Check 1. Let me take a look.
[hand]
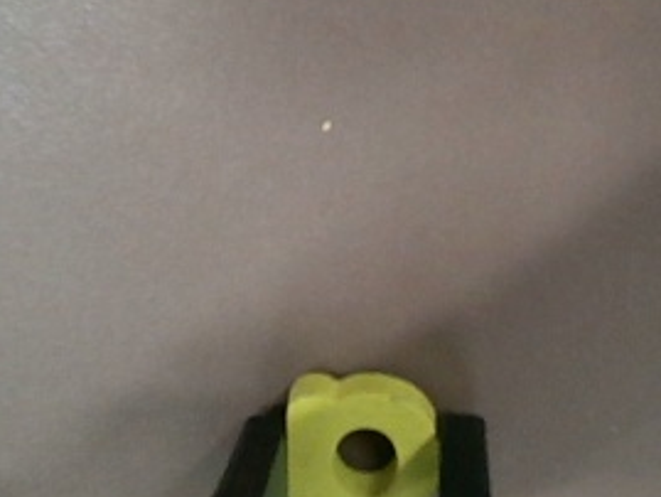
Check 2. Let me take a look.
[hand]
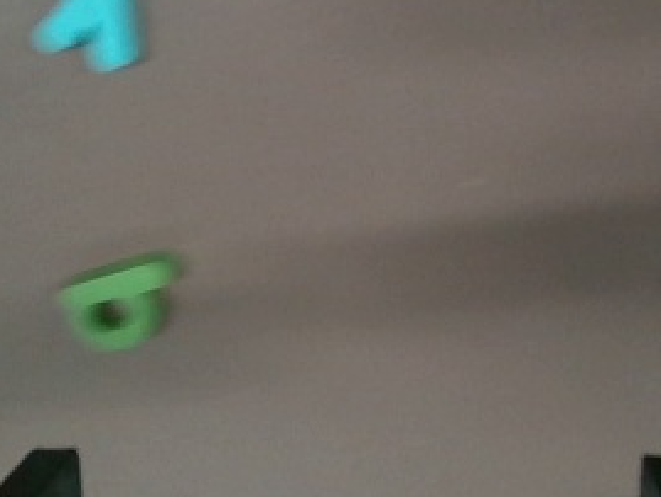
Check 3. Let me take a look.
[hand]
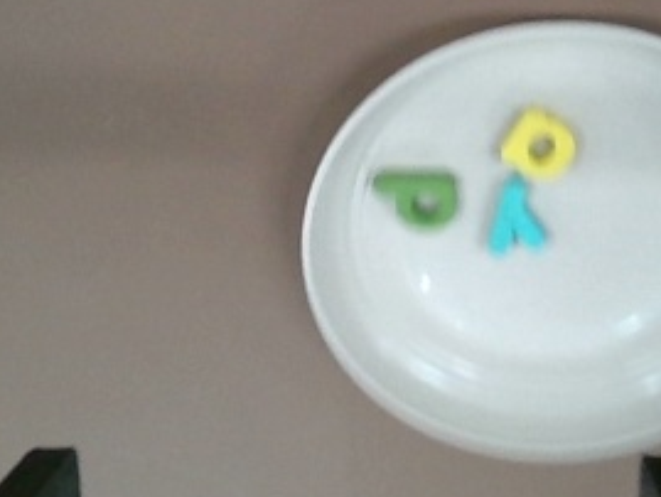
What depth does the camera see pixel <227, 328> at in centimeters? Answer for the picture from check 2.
30.0
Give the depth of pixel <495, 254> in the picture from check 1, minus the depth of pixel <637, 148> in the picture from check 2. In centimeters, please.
-11.2
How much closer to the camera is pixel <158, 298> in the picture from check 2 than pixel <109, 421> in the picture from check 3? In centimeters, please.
18.0
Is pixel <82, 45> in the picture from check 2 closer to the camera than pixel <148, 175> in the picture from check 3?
Yes.
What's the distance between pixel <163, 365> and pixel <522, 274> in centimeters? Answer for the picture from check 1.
6.0
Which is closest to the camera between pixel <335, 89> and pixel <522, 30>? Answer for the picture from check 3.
pixel <522, 30>
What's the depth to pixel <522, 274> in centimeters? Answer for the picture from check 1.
15.4
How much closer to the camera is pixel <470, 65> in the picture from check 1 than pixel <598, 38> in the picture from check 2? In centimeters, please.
10.9
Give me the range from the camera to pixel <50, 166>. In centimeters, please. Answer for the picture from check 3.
40.3
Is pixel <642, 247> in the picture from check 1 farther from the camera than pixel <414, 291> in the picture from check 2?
No.
